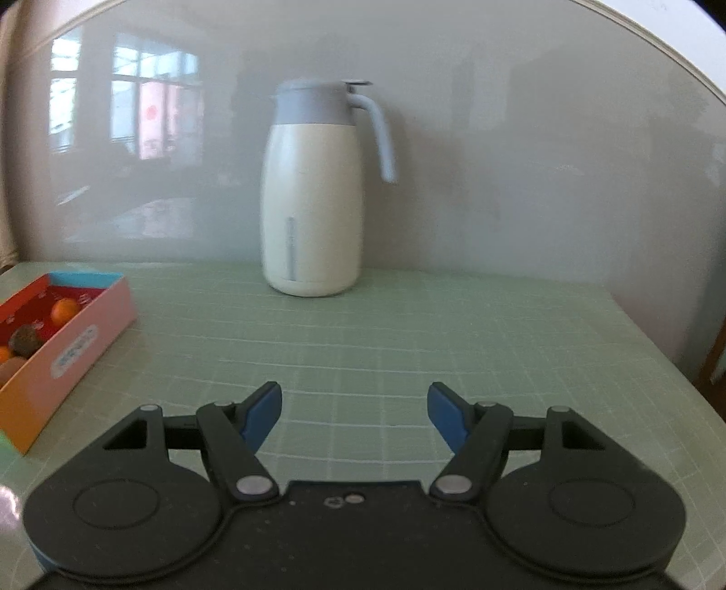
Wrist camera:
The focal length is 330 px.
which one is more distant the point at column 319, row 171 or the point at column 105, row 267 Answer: the point at column 105, row 267
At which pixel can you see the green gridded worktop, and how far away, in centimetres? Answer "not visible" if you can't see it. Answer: column 408, row 336, 35.5 cm
